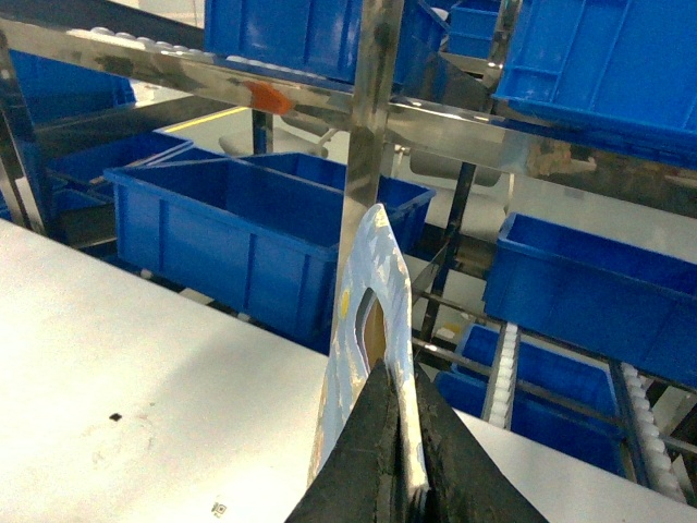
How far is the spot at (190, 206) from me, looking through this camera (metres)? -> Roughly 0.693 m
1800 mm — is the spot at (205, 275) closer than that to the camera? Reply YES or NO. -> YES
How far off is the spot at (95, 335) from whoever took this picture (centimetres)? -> Roughly 59.3 cm
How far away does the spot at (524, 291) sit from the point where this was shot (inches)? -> Roughly 33.9 in
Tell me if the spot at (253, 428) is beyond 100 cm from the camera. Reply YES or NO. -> NO
